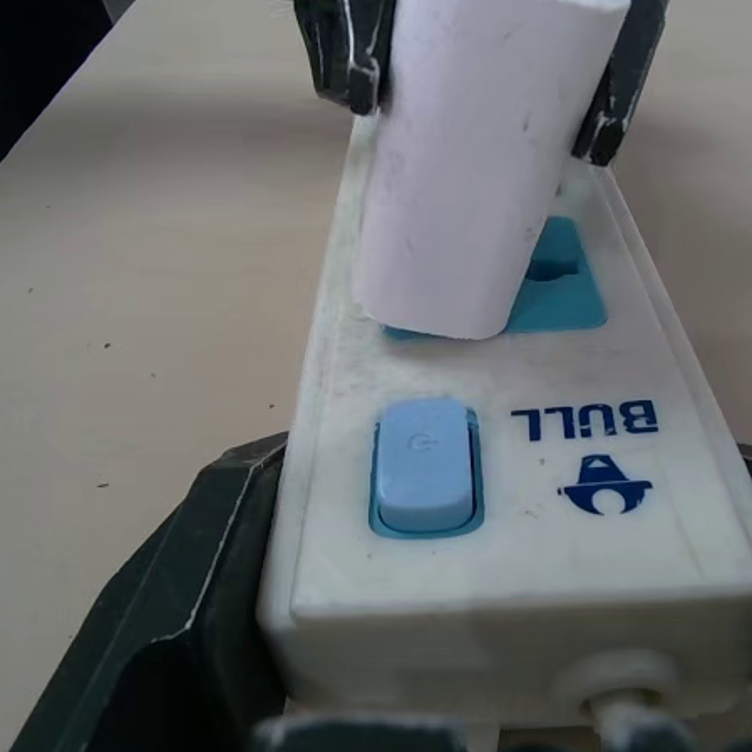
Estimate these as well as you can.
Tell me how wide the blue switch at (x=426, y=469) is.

It measures about 0.5 in.

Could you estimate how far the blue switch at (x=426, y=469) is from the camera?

That's 2.9 in.

